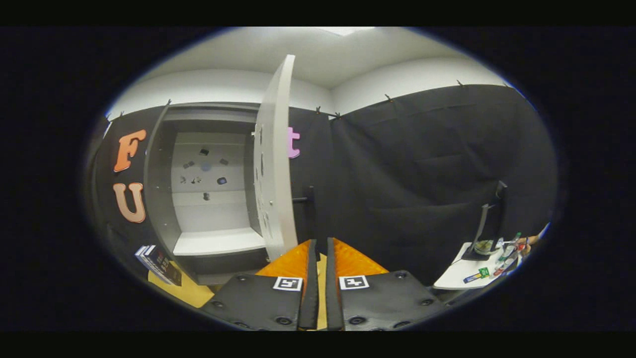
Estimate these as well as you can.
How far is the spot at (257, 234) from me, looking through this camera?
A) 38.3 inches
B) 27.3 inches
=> B
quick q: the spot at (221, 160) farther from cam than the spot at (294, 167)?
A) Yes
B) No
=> B
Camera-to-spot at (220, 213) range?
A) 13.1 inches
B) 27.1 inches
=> B
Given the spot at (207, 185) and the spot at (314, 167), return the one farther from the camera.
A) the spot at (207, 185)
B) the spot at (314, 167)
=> B
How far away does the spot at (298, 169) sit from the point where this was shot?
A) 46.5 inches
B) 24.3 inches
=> A
